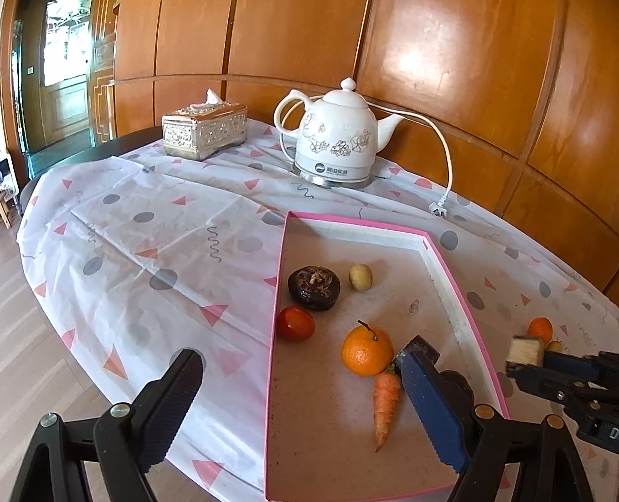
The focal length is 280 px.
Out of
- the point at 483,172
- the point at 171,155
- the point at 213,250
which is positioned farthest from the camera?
the point at 171,155

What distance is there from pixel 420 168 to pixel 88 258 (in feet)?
1.98

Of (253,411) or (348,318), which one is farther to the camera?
(348,318)

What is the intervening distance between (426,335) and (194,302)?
0.733 ft

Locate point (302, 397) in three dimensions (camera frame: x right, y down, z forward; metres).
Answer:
(-0.004, 0.105, 0.183)

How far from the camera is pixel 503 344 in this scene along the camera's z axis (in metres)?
0.25

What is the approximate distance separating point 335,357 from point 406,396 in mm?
68

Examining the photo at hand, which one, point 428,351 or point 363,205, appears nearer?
point 428,351

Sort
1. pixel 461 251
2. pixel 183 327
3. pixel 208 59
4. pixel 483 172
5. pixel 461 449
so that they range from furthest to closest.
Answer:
pixel 208 59, pixel 483 172, pixel 461 251, pixel 183 327, pixel 461 449

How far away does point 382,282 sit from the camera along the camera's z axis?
11.74 inches

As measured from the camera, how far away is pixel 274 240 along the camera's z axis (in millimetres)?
336

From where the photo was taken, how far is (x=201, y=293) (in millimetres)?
247

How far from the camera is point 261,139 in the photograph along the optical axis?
0.64 m

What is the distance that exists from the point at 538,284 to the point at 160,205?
631 millimetres

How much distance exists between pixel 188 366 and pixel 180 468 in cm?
13.0

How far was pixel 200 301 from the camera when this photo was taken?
0.24 metres

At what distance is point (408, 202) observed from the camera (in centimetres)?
49.4

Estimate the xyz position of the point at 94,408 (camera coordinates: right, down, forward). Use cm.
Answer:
(-18.5, 13.0, 15.8)

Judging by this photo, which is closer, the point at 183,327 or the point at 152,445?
the point at 152,445

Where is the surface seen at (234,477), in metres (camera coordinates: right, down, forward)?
(-0.052, 0.155, 0.141)

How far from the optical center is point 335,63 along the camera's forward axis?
1.702 feet

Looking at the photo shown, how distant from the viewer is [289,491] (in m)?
0.12

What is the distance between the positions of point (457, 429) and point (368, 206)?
1.270 feet
